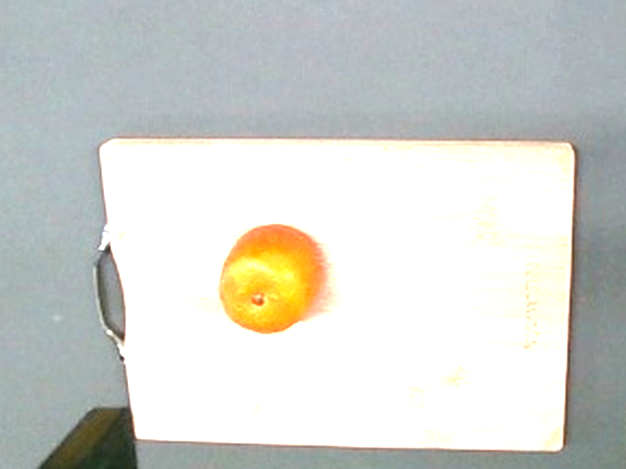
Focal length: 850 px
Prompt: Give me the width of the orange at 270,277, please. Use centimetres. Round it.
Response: 7

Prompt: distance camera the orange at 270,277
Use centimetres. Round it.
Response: 55

